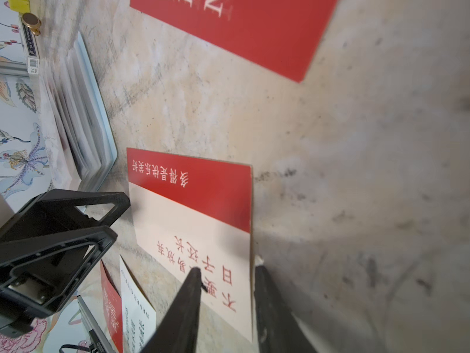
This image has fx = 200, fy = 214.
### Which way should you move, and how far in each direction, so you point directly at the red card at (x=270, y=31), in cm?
right 2, then up 10

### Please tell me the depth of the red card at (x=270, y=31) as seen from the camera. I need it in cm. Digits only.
7

